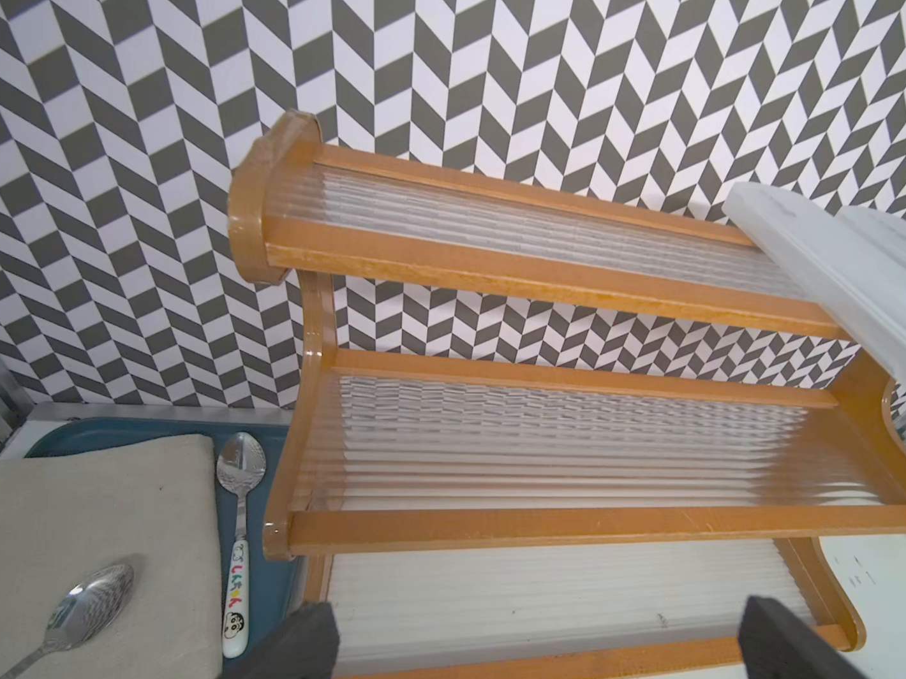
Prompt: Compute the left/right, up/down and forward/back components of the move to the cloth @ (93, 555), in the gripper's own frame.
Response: 31.8 centimetres to the left, 17.3 centimetres down, 16.4 centimetres forward.

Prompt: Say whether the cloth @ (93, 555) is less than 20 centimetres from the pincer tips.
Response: No.

